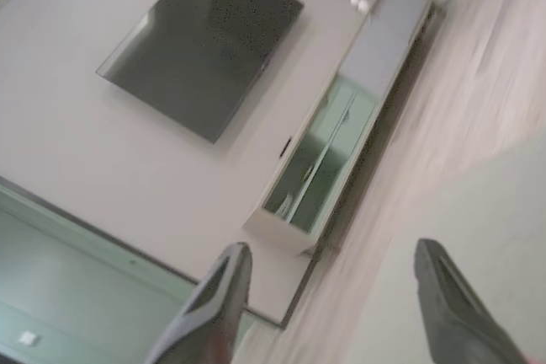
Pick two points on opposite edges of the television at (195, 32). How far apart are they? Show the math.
Real size: about 73.0 cm
Edges: (154, 6), (259, 74)
Size in the image = sqrt((259 - 154)^2 + (74 - 6)^2) = 125 px
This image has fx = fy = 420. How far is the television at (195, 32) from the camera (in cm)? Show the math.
Distance = focal length * real size / size in the image = 420 * 73.0 / 125 = 245.3 cm
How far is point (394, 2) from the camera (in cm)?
281.6
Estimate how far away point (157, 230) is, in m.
2.279
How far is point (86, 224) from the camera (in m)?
2.172
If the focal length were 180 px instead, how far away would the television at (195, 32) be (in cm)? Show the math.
Distance = focal length * real size / size in the image = 180 * 73.0 / 125 = 105.1 cm
